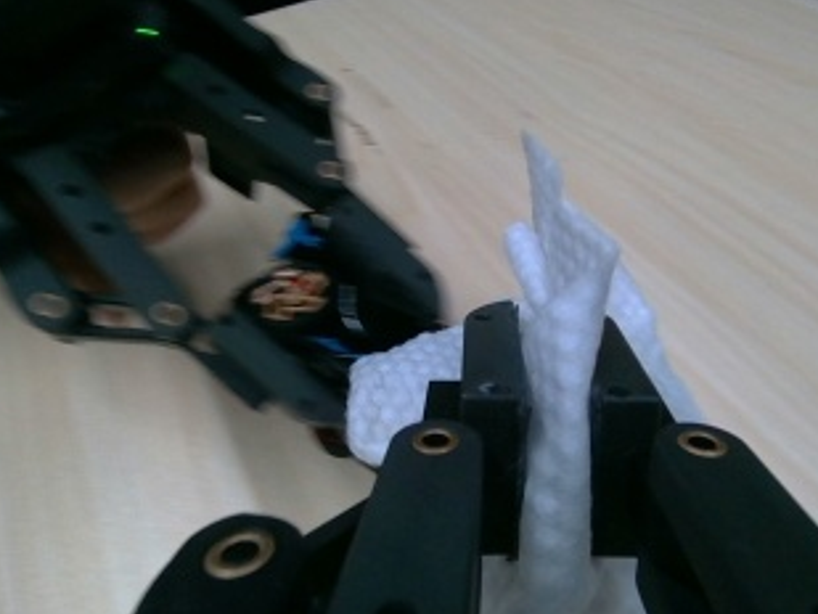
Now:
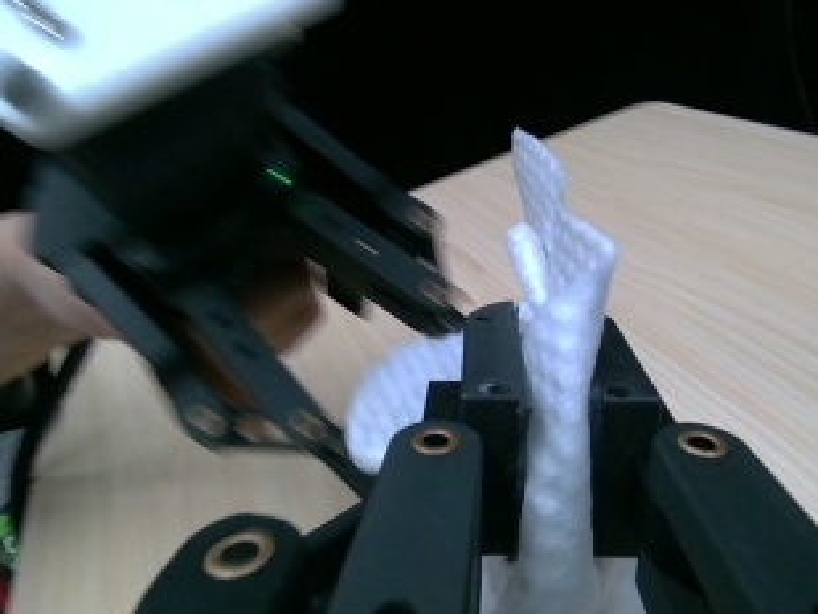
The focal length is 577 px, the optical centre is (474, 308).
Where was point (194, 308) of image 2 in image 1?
moved
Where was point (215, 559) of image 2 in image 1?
on the gripper
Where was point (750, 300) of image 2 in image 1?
[704, 166]
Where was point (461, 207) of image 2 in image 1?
[367, 27]
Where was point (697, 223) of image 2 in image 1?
[649, 72]
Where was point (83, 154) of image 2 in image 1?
moved
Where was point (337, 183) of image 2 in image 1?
moved
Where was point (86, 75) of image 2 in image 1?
out of view
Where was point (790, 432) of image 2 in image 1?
[740, 323]
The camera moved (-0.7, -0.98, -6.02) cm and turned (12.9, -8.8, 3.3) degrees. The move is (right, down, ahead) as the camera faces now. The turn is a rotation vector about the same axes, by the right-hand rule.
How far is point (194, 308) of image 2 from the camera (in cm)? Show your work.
Same point in image 1: it moved, so can't triangulate
Estimated depth ≈ 13.4 cm
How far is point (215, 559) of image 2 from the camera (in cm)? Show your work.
Same point in image 1: it moves with the camera, so can't triangulate
Estimated depth ≈ 5.3 cm
